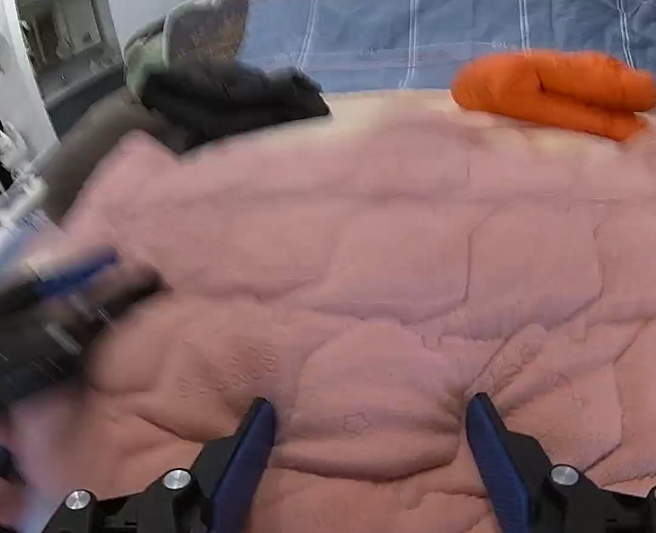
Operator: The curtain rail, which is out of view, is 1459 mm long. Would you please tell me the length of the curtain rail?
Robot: The curtain rail is 1459 mm long.
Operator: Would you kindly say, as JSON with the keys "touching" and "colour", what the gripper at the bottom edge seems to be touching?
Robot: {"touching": "quilted fabric", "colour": "pink"}
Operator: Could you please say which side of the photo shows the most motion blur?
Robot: The left side.
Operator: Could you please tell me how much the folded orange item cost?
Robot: Can't tell from the photo.
Operator: Does the large pink quilted fleece garment at column 409, row 255 sit beyond the 30 cm mark from the camera?
Robot: No.
